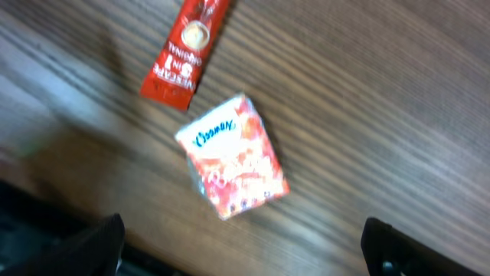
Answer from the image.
Quick one: in the image, is the red wrapper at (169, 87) down or up from the packet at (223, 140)?
Up
do the fingertips overshoot the packet when the gripper goes 4 cm forward? Answer yes or no.
No
Left or right: which lateral move takes the gripper away from the packet?
Right
Is the red wrapper positioned to the left of the end effector? Answer yes or no.
Yes
